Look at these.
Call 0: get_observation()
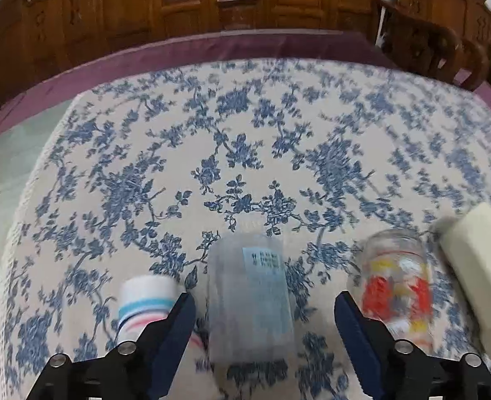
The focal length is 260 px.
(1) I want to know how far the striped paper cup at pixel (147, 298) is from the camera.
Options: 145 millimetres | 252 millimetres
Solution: 145 millimetres
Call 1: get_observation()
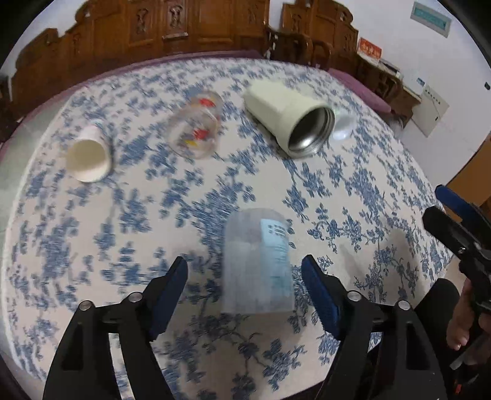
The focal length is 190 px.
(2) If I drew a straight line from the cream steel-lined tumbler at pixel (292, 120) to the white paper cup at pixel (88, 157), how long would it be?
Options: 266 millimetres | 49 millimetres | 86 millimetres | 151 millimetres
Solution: 266 millimetres
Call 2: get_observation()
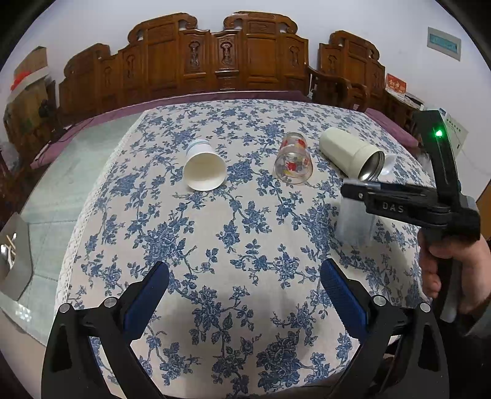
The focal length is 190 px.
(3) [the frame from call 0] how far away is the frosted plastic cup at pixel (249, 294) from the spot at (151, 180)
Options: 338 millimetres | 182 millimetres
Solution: 182 millimetres
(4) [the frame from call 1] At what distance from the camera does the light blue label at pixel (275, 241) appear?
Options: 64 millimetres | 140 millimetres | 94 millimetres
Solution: 140 millimetres
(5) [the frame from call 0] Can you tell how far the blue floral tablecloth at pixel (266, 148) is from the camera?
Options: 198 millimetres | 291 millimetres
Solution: 291 millimetres
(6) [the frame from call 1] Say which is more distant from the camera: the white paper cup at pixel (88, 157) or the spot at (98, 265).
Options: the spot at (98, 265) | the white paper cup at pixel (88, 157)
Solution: the white paper cup at pixel (88, 157)
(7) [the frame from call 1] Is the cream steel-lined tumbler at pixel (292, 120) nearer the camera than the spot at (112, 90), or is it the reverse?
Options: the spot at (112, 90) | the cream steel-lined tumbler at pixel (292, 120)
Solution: the cream steel-lined tumbler at pixel (292, 120)
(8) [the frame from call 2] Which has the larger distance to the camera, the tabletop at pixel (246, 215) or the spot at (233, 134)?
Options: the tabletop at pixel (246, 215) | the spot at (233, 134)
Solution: the spot at (233, 134)
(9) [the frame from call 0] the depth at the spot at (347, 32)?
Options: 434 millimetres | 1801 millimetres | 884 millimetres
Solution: 884 millimetres
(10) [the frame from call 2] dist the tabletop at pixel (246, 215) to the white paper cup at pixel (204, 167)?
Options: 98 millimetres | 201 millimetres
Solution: 98 millimetres
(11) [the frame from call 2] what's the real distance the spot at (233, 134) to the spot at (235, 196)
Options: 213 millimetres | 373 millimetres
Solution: 213 millimetres
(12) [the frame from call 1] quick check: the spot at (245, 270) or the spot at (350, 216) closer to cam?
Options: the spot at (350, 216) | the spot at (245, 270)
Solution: the spot at (245, 270)
